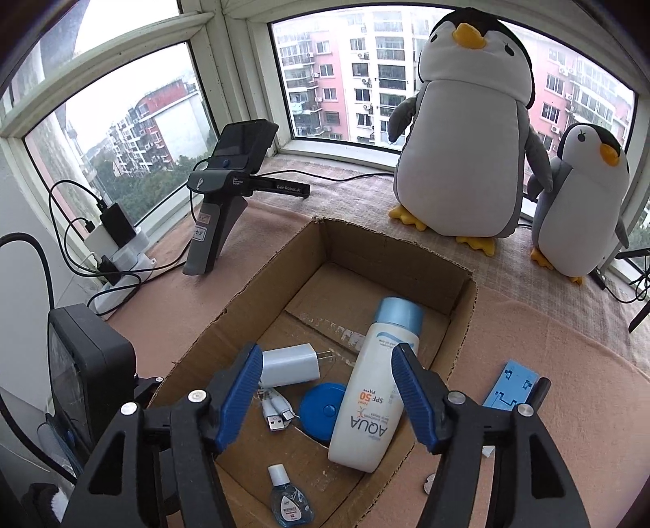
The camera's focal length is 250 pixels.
Prompt: What is the distance between the camera and the white sunscreen bottle @ (x=372, y=400)?
Response: It's roughly 16.0 centimeters from the lens.

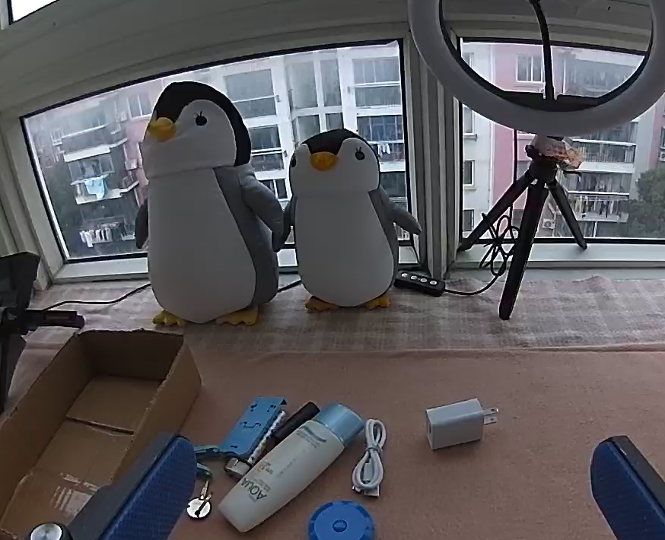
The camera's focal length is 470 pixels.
Prompt: What is the distance between the camera and the white charger @ (x=456, y=422)?
Response: It's roughly 36.4 centimeters from the lens.

